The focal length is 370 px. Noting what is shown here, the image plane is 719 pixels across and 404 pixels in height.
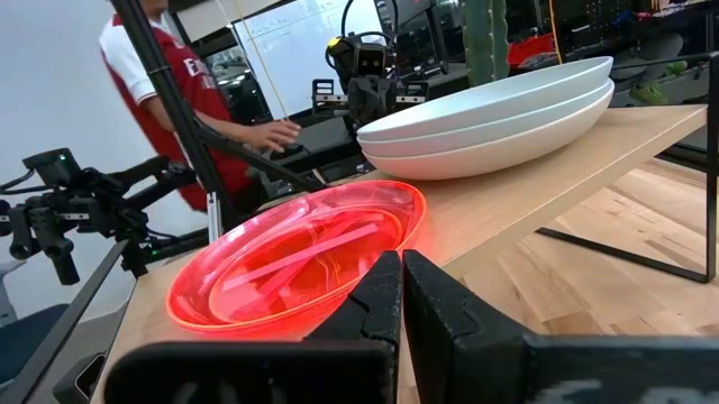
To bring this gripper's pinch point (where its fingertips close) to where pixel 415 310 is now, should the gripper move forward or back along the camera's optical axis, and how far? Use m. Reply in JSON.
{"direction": "back", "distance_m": 0.026}

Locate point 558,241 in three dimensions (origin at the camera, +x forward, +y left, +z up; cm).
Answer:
(40.9, -21.7, -4.5)

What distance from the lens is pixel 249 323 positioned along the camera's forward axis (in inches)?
6.15

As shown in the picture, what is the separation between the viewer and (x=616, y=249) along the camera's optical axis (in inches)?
14.37

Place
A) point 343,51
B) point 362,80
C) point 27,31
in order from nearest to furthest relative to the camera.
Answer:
1. point 362,80
2. point 343,51
3. point 27,31

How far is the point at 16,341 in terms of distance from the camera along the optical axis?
1.474 meters

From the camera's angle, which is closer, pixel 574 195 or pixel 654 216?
pixel 574 195

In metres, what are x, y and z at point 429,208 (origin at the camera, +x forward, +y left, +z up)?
(0.241, -0.042, -0.004)

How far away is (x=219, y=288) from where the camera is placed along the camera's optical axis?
0.218 m

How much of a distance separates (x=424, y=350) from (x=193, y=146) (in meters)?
0.761

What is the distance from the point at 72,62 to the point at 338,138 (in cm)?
238.4

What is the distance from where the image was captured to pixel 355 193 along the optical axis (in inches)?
10.92

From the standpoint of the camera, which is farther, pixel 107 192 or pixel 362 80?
pixel 107 192

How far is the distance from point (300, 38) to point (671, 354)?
11.649 ft

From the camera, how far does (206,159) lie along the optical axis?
2.447 feet

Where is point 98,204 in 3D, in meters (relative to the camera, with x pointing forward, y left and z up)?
(0.758, 0.566, -0.005)

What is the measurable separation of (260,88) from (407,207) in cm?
350.8

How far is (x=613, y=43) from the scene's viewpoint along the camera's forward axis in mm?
2112

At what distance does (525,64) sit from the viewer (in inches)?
93.79

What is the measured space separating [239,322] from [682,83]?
4107mm

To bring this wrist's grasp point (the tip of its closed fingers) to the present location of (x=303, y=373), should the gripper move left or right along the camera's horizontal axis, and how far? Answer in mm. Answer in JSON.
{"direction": "left", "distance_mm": 17}

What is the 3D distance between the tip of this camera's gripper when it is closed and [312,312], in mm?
65

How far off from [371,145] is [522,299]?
213mm

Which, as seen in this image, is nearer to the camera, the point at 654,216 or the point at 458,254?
the point at 458,254

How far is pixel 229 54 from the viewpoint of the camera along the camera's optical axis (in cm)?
338.0

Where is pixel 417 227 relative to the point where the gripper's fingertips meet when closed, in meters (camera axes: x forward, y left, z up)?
(0.078, -0.015, 0.006)

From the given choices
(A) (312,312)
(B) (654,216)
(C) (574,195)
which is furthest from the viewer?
(B) (654,216)
